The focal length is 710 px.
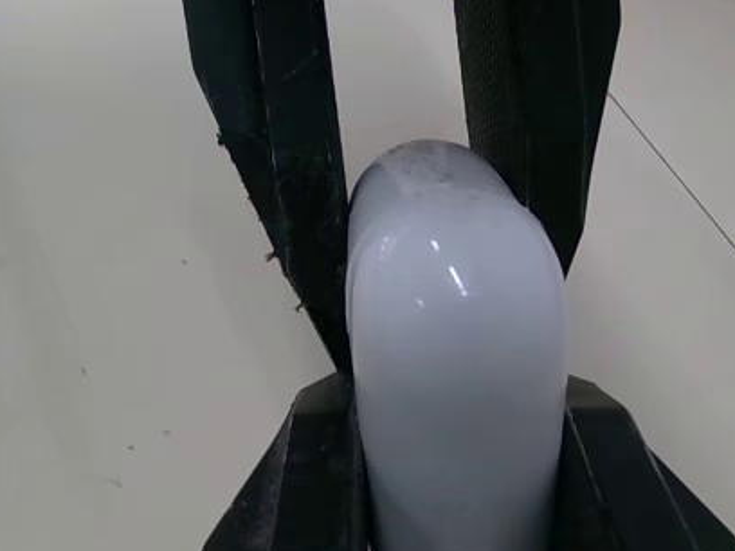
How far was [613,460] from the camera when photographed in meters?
0.067

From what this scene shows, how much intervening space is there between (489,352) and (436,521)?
0.018 m

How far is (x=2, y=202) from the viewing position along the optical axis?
0.217 m

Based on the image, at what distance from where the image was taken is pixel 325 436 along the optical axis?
0.239ft

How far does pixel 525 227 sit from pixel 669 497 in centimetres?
2.9

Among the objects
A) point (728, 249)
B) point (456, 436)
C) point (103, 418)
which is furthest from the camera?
point (728, 249)

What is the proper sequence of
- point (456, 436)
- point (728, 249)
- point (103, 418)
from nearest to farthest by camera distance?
point (456, 436) → point (103, 418) → point (728, 249)

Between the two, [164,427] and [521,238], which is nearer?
[521,238]

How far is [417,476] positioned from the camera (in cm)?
6.6

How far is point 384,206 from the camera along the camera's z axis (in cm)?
7.5

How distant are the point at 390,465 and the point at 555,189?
38mm

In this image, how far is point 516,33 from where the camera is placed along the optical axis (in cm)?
8.2

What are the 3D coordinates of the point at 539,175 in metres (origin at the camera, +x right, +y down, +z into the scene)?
(0.020, -0.012, 0.083)

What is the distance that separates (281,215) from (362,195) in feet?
0.034

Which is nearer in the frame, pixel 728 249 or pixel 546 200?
pixel 546 200

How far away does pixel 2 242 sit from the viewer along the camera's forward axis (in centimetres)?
20.9

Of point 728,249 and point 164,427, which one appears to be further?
point 728,249

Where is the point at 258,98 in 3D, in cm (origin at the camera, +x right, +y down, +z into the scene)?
(-1.2, -1.9, 7.9)

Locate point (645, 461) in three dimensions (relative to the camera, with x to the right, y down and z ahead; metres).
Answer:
(0.027, 0.018, 0.066)

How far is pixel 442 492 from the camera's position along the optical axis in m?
0.066

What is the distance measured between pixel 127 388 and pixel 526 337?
0.148 meters

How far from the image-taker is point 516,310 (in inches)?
2.52
